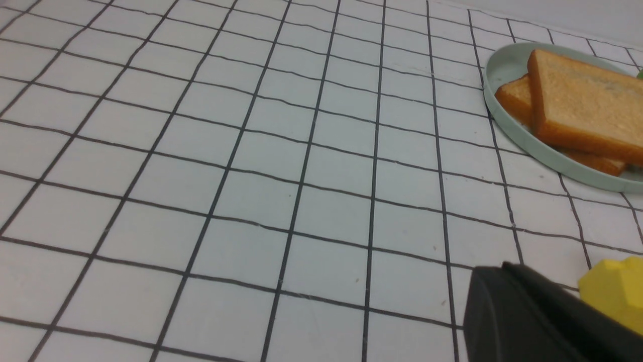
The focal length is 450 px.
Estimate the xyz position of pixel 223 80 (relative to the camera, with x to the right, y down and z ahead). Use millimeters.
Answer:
(-75, -80, 342)

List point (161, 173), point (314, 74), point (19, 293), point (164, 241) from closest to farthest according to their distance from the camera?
point (19, 293) → point (164, 241) → point (161, 173) → point (314, 74)

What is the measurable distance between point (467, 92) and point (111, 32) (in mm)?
295

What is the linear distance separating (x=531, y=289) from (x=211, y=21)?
364mm

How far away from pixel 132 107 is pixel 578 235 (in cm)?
30.7

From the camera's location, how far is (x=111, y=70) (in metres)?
0.325

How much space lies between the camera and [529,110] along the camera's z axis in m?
0.361

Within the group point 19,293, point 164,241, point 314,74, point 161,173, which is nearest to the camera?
point 19,293

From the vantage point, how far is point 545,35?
50.1cm

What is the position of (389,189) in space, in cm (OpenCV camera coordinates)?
(4.3, 0.2, 29.6)

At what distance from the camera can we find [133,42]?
35.2 centimetres

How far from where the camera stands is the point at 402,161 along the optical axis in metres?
0.318

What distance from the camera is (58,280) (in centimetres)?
21.4

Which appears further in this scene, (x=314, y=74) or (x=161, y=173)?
(x=314, y=74)

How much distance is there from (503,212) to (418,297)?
98mm

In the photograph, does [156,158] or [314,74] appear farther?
[314,74]

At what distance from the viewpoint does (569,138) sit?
328 millimetres

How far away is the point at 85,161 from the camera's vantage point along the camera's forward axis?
265mm

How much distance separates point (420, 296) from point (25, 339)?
0.187 meters

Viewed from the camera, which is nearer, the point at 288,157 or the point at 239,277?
the point at 239,277

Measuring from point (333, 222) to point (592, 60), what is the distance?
13.44 inches

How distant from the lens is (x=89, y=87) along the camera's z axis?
309 mm

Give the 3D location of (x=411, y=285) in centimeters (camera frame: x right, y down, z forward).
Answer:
(4.8, 5.4, 24.9)
